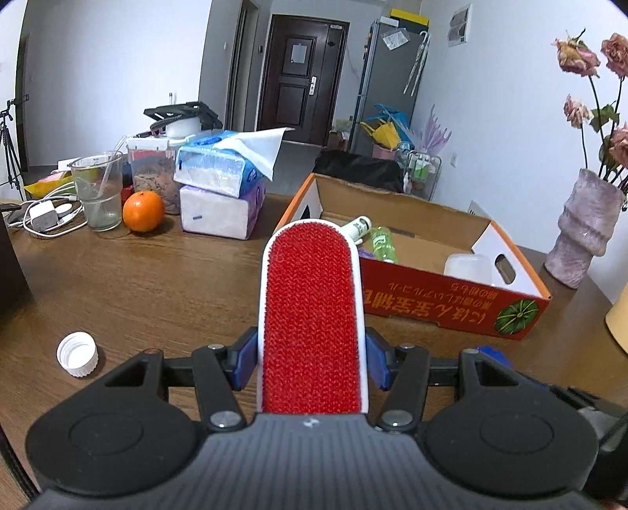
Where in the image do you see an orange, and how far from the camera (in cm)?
(143, 212), 34.8 cm

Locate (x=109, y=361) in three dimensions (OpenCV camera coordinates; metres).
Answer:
(-0.176, 0.086, 0.199)

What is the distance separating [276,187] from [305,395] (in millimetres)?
2650

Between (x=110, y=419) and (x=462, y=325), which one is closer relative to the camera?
(x=110, y=419)

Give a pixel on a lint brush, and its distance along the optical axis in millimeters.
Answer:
(312,322), 130 millimeters

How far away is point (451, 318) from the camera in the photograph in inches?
11.47

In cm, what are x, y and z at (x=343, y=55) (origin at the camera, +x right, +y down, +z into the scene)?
(45.5, -308.0, 360.1)

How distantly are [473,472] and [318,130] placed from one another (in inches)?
186.12

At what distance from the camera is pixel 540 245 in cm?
83.1

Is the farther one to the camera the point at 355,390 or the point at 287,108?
the point at 287,108

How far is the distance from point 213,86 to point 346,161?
1911 mm

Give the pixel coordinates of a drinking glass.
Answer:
[98, 192]

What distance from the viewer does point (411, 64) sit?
225.4cm

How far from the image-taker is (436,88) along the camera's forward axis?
6.421 feet

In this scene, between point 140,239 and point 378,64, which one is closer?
point 140,239

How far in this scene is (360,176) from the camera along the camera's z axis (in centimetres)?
145.0

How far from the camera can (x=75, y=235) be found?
0.336 meters

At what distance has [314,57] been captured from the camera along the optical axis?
11.940ft

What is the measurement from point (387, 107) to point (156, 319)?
2.648 m

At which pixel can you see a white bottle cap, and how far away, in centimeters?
(77,354), 17.9 centimeters

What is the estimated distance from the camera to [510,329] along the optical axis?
28.7 cm
